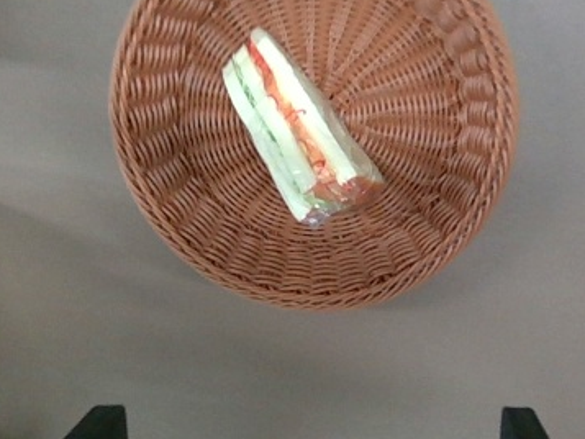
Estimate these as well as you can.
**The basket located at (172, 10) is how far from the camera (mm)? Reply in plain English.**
In this image, the depth of the basket located at (172, 10) is roughly 467 millimeters.

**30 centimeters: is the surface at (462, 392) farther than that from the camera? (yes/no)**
yes

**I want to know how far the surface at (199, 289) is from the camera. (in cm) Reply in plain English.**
The z-distance from the camera to the surface at (199, 289) is 56.6 centimeters.

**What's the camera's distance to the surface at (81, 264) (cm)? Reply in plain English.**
The estimated depth of the surface at (81, 264) from the camera is 57.3 centimeters.

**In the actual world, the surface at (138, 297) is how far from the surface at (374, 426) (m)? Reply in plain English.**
A straight line from the surface at (138, 297) to the surface at (374, 426) would be 0.244 meters long.

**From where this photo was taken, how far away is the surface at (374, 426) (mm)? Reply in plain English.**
The range from the camera to the surface at (374, 426) is 587 millimeters.

